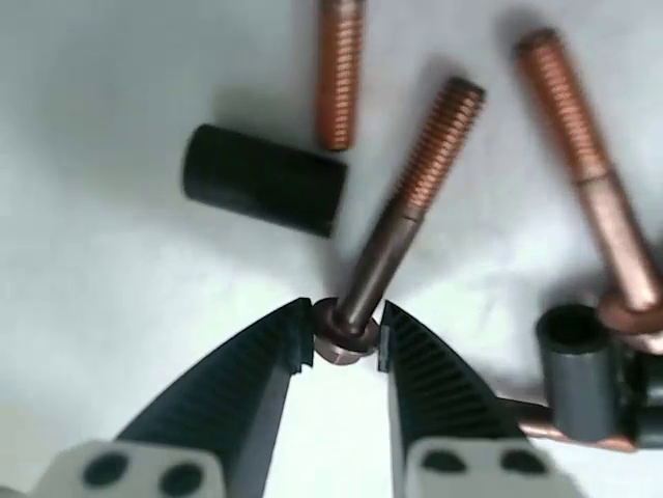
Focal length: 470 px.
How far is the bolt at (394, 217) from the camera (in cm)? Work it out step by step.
Real span: about 7.8 cm
Endpoints: (331, 362), (457, 77)
Span in the image = sqrt((457 - 331)^2 + (362 - 77)^2) = 312 px
Distance = focal length * real span / span in the image = 470 * 7.8 / 312 = 11.8 cm
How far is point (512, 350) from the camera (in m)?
0.140
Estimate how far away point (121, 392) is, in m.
0.183
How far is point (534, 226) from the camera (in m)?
0.120
